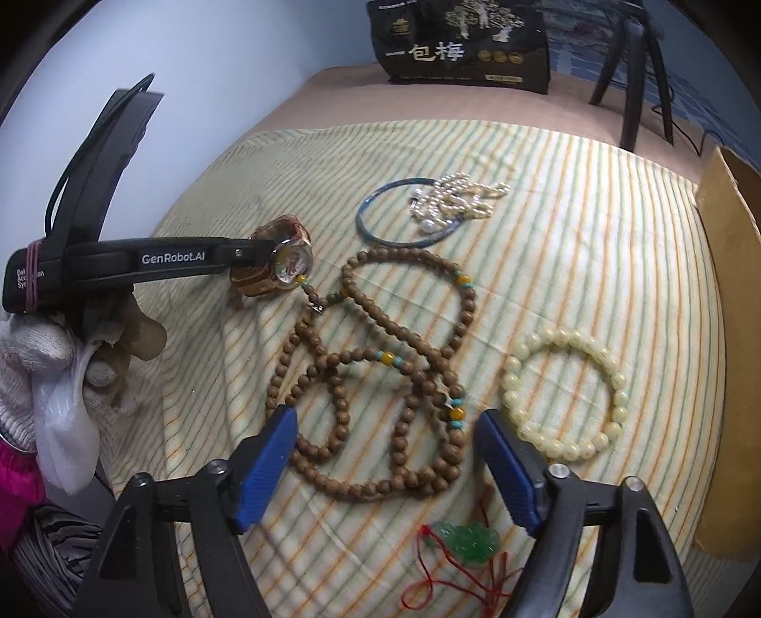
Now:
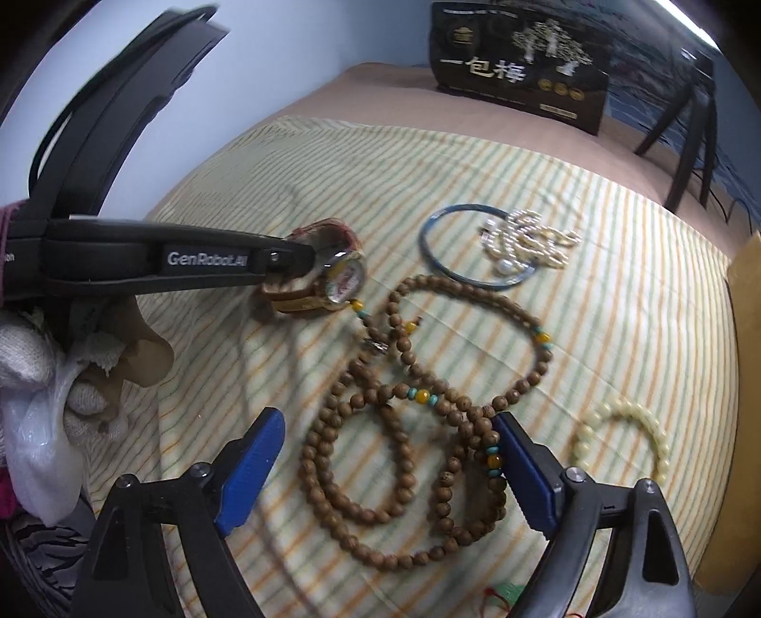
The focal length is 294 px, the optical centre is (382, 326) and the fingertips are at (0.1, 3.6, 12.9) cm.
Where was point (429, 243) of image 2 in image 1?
[363, 220]
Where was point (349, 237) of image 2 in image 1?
[296, 227]
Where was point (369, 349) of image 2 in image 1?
[310, 312]
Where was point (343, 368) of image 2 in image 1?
[292, 331]
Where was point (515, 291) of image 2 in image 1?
[439, 245]
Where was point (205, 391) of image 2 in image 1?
[197, 371]
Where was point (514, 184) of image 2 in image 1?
[447, 153]
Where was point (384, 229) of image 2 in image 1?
[329, 216]
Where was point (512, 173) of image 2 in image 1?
[447, 144]
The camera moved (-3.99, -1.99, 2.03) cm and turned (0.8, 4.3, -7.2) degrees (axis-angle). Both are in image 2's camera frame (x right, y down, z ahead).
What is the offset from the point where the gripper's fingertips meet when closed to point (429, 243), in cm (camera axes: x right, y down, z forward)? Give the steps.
Same point in image 1: (363, 220)
Lens distortion: small
Corrected for the turn = (363, 220) rotated by (-0.8, -4.3, 7.2) degrees = (354, 221)
Parallax in x = 354 - 429 = -75 px
Pixels from centre = 354 - 382 = -28 px
Depth = (focal length × move right - pixels from centre × move ahead) / parallax = (294 × (-3.99) - (-28) × 2.03) / (-75) = (-1173.06 - (-56.84)) / (-75) = -1116.22 / (-75) = 14.9 cm
Right of the camera = (x - centre x) × depth / focal length = (429 - 382) × 14.9 / 294 = 2.4 cm
Down from the camera = (y - centre y) × depth / focal length = (243 - 326) × 14.9 / 294 = -4.2 cm
From the fingertips = (right, down, depth) - fingertips = (2.4, -4.2, 14.9) - (0.1, 3.6, 12.9) = (2.3, -7.8, 2.0) cm
Would the fingertips close on that exact spot? no
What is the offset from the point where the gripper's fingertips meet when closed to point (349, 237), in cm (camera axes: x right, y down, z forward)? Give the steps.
Same point in image 1: (296, 227)
Lens distortion: too large to triangulate
Depth by eye ≈ 13.5 cm
Right of the camera = (x - centre x) × depth / focal length = (349 - 382) × 13.5 / 294 = -1.5 cm
Down from the camera = (y - centre y) × depth / focal length = (237 - 326) × 13.5 / 294 = -4.1 cm
From the fingertips = (right, down, depth) - fingertips = (-1.5, -4.1, 13.5) - (0.1, 3.6, 12.9) = (-1.6, -7.7, 0.6) cm
Would the fingertips close on that exact spot? no
